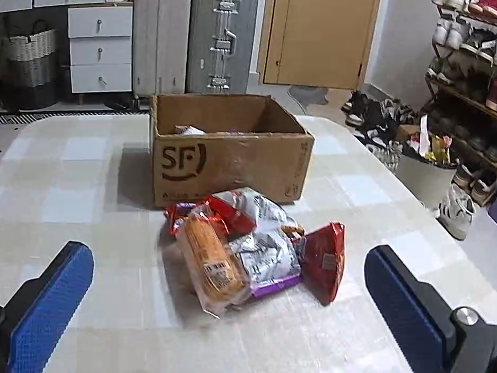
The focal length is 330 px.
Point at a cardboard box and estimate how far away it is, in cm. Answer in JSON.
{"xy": [265, 156], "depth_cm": 46.8}
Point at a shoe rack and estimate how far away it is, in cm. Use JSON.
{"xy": [456, 94], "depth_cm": 173.4}
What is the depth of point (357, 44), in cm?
301.5
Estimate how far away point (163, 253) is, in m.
0.385
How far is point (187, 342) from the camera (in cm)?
28.2
